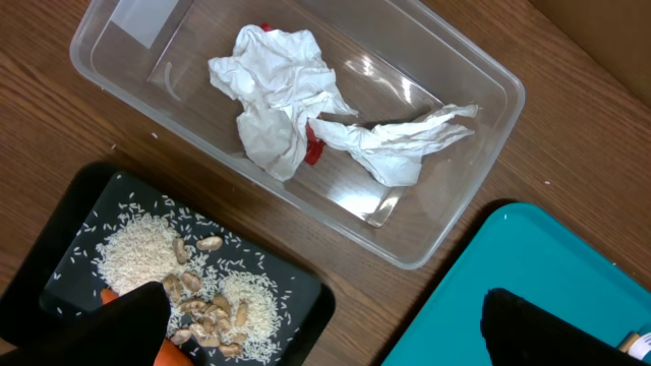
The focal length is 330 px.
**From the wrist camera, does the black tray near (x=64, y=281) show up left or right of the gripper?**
Left

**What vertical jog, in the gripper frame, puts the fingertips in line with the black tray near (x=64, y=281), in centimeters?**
Down 16.0 centimetres

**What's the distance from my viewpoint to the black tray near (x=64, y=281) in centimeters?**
32.9 centimetres

